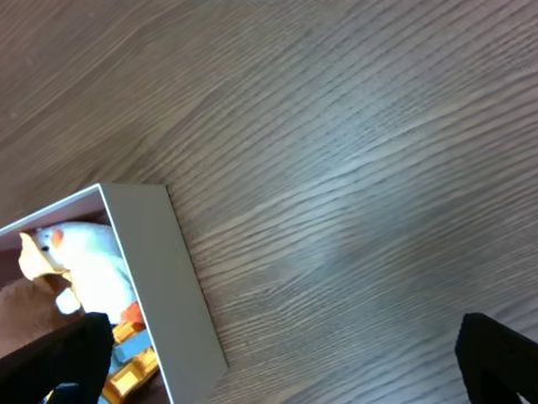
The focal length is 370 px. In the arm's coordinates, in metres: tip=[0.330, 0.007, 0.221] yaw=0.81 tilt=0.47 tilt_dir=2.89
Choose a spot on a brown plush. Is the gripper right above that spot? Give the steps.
Brown plush: at (25, 315)
Where the gripper would land: (344, 235)
Gap right in the picture ≈ -0.286 m
Gap up in the picture ≈ -0.076 m
Picture right, in the arm's axes = (cos(yaw), sin(yaw)) = (cos(0.81), sin(0.81)) = (0.689, 0.724)
Picture up, in the arm's axes = (-sin(yaw), cos(yaw)) = (-0.724, 0.689)
Move = gap right × picture right + gap up × picture up = -0.286 × (0.689, 0.724) + (-0.076) × (-0.724, 0.689) = (-0.142, -0.259) m
New position = tip + move = (0.330, 0.007) + (-0.142, -0.259) = (0.188, -0.252) m
Length of the move = √((-0.142)² + (-0.259)²) = 0.295 m
Lined up (within 0.02 m)? 0.295 ≥ 0.02, so no
